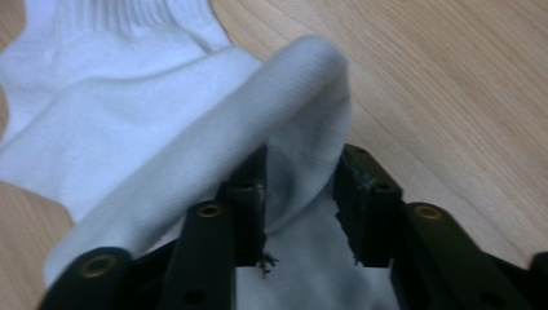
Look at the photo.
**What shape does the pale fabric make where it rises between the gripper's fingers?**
It makes a raised fold with a rounded top.

**The spot at 419,40 or the spot at 129,110: which one is nearer the camera?**
The spot at 129,110

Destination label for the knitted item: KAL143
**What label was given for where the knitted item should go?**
KAL143

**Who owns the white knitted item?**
Can't tell from the photo

**What's the camera depth reading for the spot at 251,132?**
78 millimetres

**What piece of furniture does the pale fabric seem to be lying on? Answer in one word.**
Table

